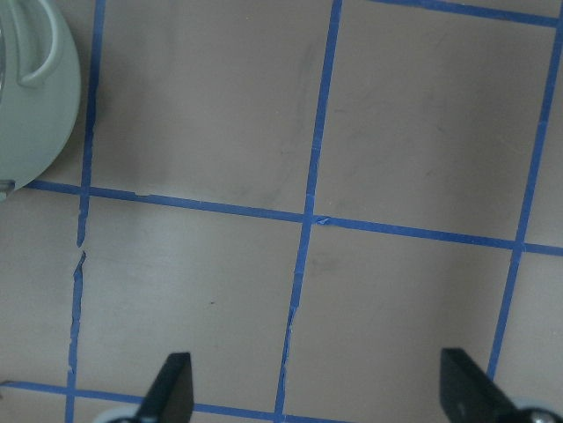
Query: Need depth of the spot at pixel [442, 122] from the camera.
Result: 0.432 m
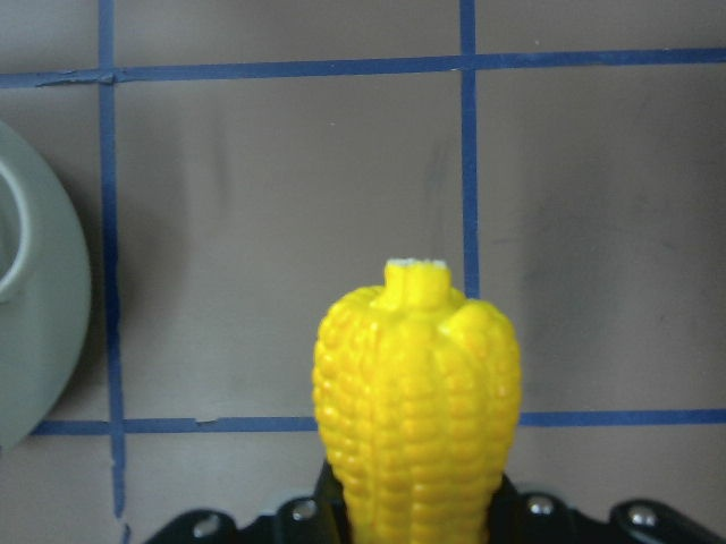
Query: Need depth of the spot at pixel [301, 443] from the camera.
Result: 0.353 m
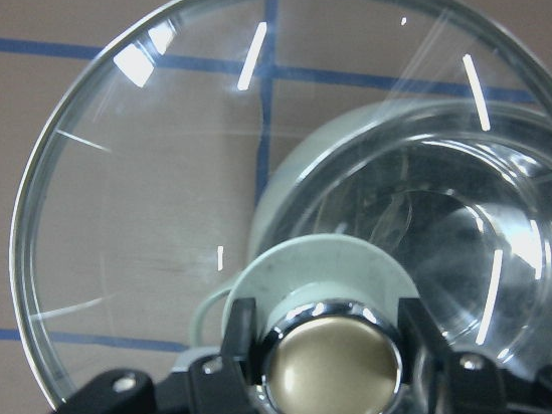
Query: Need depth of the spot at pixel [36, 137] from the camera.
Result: 0.376 m
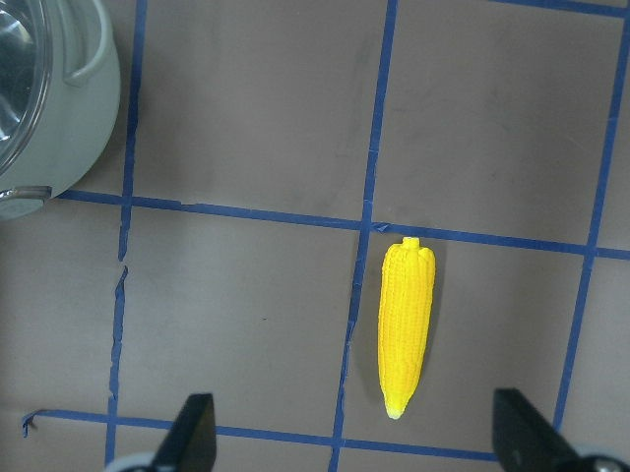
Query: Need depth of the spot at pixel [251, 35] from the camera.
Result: 0.442 m
